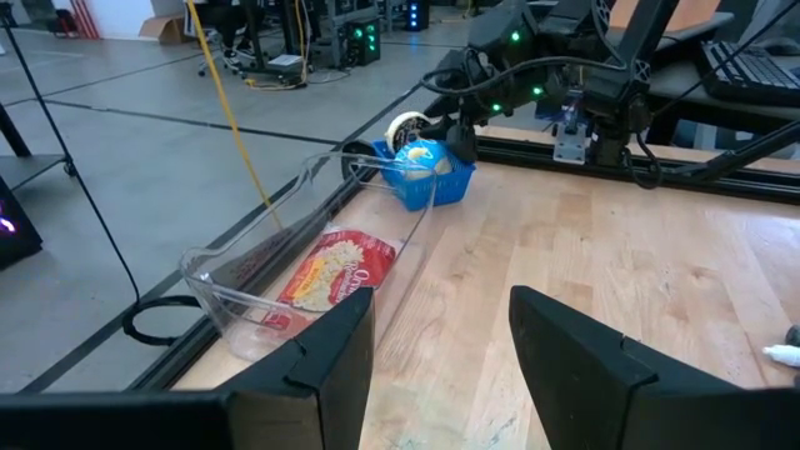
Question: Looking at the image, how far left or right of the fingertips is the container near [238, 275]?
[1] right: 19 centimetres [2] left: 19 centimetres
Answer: 2

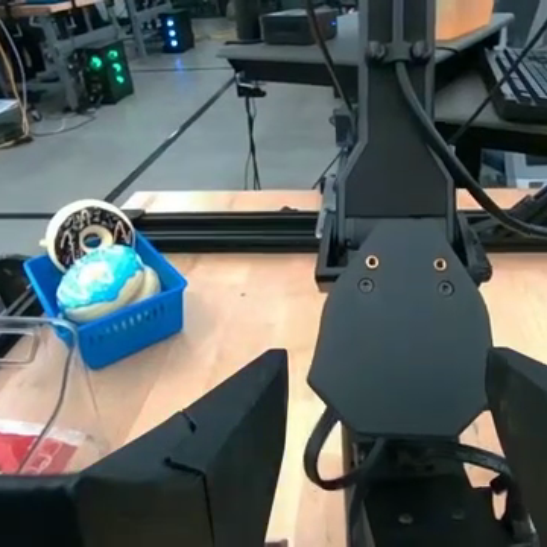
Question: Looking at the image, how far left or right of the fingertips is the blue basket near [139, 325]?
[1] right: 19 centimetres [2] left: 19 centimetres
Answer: 2

